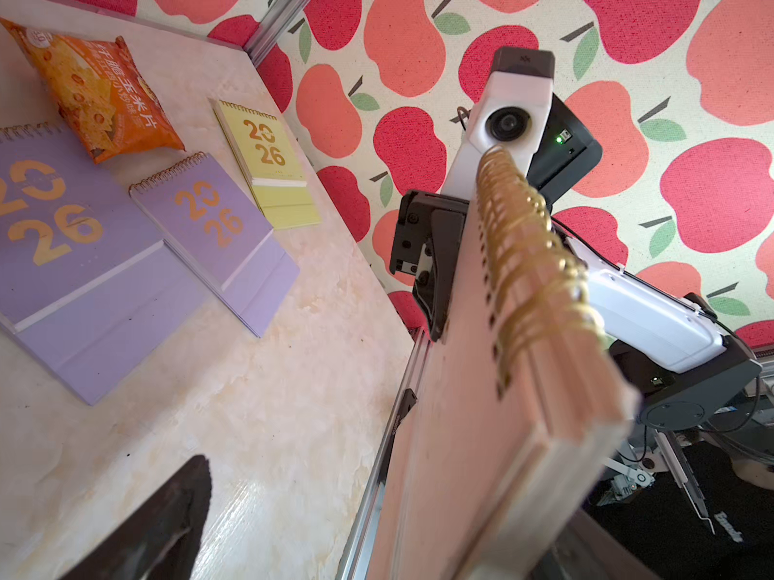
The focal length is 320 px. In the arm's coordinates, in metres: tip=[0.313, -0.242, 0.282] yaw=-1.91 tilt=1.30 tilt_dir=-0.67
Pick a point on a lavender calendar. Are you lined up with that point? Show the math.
Lavender calendar: pixel (26, 222)
Where the gripper would land if lowered straight down: (68, 524)
Error right in the image ≈ -0.122 m
Error up in the image ≈ 0.195 m
Image right, in the arm's axes = (cos(yaw), sin(yaw)) = (cos(-1.91), sin(-1.91)) = (-0.333, -0.943)
Image up, in the arm's axes = (-sin(yaw), cos(yaw)) = (0.943, -0.333)
Move = error right * image right + error up * image up = -0.122 * (-0.333, -0.943) + 0.195 * (0.943, -0.333) = (0.225, 0.050) m
Target = tip + move = (0.313, -0.242) + (0.225, 0.050) = (0.538, -0.192) m
Distance to move = sqrt(0.225^2 + 0.050^2) = 0.230 m
Lined up (within 0.02 m)? 0.230 >= 0.02, so no
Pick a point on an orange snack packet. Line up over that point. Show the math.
Orange snack packet: pixel (111, 109)
Where the gripper would land if lowered straight down: (68, 524)
Error right in the image ≈ -0.125 m, after correcting for the viewing angle (in raw pixels, the point is right of the landing spot)
Error up in the image ≈ 0.323 m
Image right, in the arm's axes = (cos(yaw), sin(yaw)) = (cos(-1.91), sin(-1.91)) = (-0.333, -0.943)
Image up, in the arm's axes = (-sin(yaw), cos(yaw)) = (0.943, -0.333)
Move = error right * image right + error up * image up = -0.125 * (-0.333, -0.943) + 0.323 * (0.943, -0.333) = (0.346, 0.010) m
Target = tip + move = (0.313, -0.242) + (0.346, 0.010) = (0.659, -0.232) m
Distance to move = sqrt(0.346^2 + 0.010^2) = 0.346 m
Lined up already (within 0.02 m)? 0.346 >= 0.02, so no
